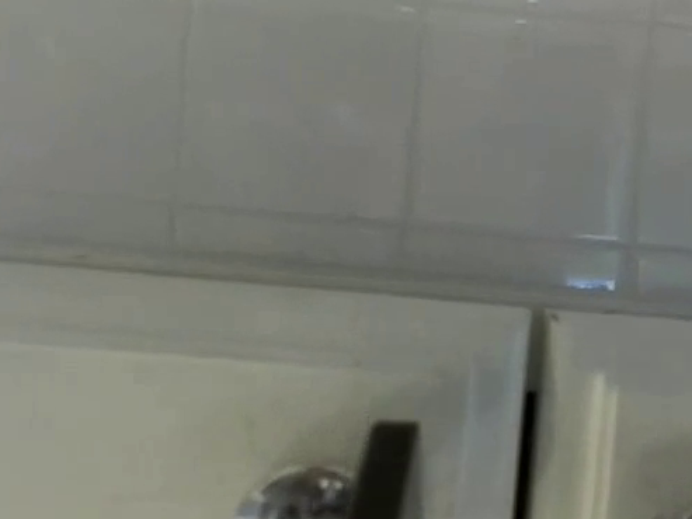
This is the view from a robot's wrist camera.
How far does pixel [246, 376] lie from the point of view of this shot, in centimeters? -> 20.1 cm
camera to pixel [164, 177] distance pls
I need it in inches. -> 20.8 in
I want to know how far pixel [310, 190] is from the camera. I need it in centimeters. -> 52.0 cm
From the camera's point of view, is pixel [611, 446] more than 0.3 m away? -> no
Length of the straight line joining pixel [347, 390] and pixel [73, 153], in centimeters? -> 36.6 cm
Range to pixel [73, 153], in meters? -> 0.532 m
